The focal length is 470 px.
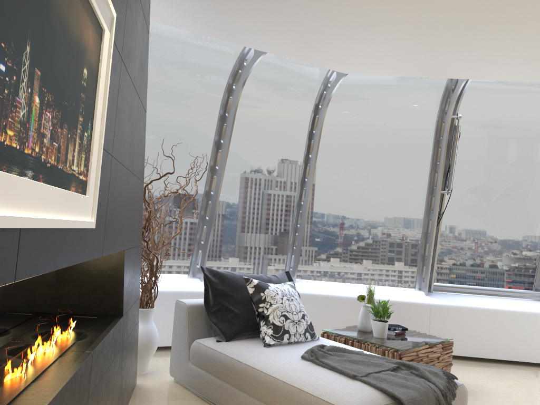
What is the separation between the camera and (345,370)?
2940 mm

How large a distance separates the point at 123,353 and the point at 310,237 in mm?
3478

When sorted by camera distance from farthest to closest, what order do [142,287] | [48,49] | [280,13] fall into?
[142,287]
[280,13]
[48,49]

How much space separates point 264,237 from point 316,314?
1.13 m

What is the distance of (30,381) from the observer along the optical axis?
1.55 m

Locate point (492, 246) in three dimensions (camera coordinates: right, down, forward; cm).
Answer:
(279, 54, 585)

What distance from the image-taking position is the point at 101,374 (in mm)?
2214

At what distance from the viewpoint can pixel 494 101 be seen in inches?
212

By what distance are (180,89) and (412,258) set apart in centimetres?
352

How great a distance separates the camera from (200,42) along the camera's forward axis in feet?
15.2

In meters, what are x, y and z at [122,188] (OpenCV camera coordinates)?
(-0.75, -0.07, 2.37)

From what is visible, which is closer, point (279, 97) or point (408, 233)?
point (279, 97)

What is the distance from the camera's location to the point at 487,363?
544cm

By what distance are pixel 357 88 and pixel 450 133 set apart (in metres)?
1.20

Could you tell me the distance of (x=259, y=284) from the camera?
3.81 meters

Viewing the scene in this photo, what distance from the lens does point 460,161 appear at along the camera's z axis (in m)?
5.67

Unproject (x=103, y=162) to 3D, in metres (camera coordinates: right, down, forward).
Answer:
(-0.66, -0.16, 1.87)

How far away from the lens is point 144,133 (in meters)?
3.01

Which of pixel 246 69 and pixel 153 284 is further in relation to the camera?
pixel 246 69

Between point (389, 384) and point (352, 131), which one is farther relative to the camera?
point (352, 131)

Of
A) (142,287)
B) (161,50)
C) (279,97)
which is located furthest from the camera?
(279,97)

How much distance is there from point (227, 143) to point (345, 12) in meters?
2.14

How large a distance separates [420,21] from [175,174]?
2962 millimetres
